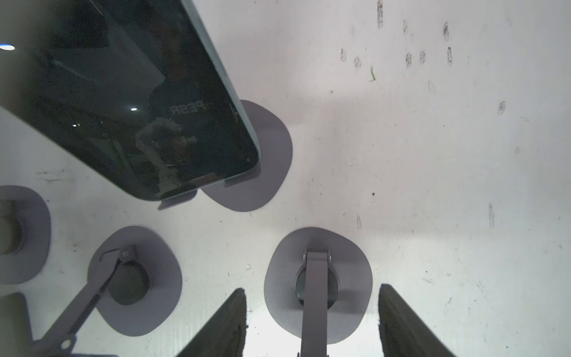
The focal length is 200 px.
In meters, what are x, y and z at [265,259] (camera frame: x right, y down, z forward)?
(-0.030, 0.056, 0.161)

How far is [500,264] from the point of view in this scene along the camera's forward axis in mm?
147

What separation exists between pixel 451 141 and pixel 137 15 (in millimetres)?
189

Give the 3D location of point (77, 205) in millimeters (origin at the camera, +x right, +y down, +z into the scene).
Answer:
(-199, 16, 176)

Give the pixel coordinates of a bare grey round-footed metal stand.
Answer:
[315, 311]

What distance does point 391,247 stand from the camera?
15.3cm

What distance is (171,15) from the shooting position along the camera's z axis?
0.190 feet

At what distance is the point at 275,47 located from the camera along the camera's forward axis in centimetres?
16.9

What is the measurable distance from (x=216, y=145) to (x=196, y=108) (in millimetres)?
17

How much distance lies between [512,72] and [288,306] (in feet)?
0.797

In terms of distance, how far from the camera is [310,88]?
165 millimetres

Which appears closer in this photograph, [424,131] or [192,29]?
[192,29]

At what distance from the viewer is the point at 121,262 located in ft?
0.521

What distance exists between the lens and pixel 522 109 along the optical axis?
15.1cm

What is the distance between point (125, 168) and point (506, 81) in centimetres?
25.4

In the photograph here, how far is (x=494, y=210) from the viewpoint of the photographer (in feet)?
0.488
